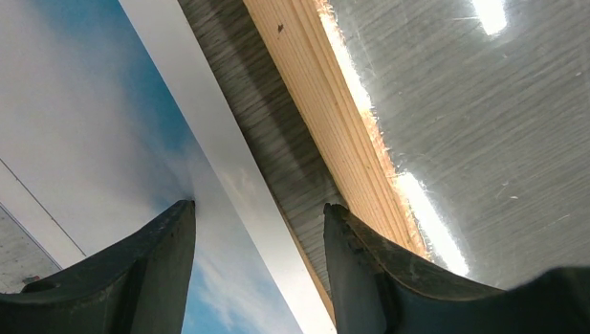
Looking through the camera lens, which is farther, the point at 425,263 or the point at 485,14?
the point at 485,14

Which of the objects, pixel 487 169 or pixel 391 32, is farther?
pixel 487 169

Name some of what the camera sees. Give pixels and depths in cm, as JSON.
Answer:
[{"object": "frame bar", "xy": [319, 61], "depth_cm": 12.2}]

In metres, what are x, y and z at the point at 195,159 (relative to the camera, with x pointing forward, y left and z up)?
(0.138, 0.034, 0.003)

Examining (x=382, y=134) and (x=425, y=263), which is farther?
(x=382, y=134)

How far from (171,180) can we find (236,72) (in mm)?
45

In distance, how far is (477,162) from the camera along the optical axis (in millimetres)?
158

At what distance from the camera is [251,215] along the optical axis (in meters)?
0.155

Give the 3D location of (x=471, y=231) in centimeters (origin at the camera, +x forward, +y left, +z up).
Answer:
(17.7, -7.3, -2.7)

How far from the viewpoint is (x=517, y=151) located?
15.9 centimetres

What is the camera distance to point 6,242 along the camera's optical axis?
143 millimetres

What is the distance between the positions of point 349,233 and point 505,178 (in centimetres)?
8.7

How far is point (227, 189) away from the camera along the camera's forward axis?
5.76 inches

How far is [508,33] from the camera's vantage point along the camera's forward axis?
0.132 m

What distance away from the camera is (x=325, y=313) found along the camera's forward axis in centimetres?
19.2

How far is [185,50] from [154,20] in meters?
0.012

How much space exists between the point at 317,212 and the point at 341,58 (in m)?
0.060

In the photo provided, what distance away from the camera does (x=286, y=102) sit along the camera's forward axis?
0.432 ft
